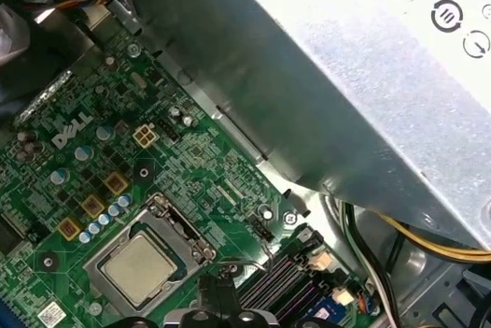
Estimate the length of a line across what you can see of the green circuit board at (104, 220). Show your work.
Actual span ≈ 16.1 cm
Endpoints: (9, 305), (214, 122)
Span in the image = √((214 - 9)² + (305 - 122)²) = 275 px
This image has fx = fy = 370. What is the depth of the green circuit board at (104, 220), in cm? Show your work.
Depth = focal length × actual span / span in the image = 370 × 16.1 / 275 = 21.7 cm
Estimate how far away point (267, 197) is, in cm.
21.8
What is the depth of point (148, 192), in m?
0.217
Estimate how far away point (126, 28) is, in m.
0.218
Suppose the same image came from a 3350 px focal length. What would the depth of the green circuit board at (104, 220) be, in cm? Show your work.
Depth = focal length × actual span / span in the image = 3350 × 16.1 / 275 = 196.1 cm
